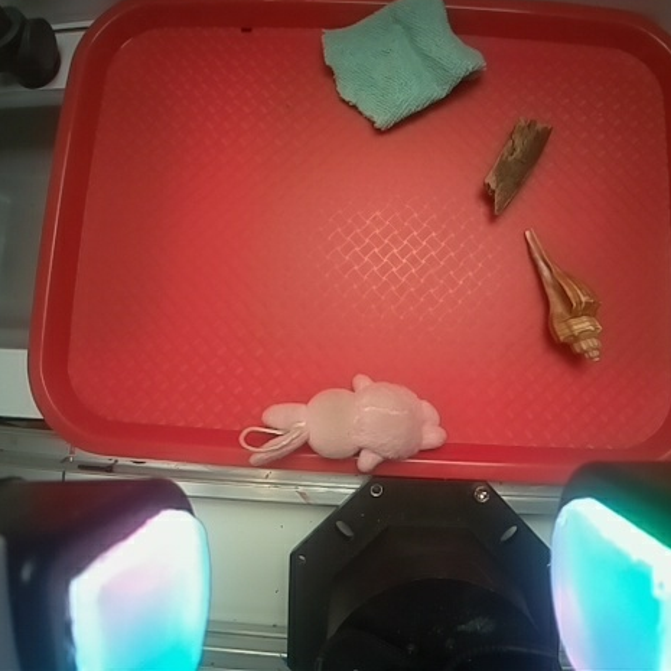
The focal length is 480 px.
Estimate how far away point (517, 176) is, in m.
0.28
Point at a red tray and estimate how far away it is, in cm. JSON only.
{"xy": [215, 237], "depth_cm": 30.0}
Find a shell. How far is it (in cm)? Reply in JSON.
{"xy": [567, 299], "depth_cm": 26.9}
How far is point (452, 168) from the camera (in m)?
0.30
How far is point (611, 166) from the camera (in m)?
0.29
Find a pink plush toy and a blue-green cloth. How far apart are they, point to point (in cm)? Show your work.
Pink plush toy: pixel (357, 420), depth ≈ 25.1 cm
Blue-green cloth: pixel (398, 59), depth ≈ 29.5 cm
Gap across the image ≈ 22.0 cm
Depth gap = 29.5 − 25.1 = 4.4 cm
Distance = √(gap across the image² + depth gap²) = √(22.0² + 4.4²) = 22.4 cm
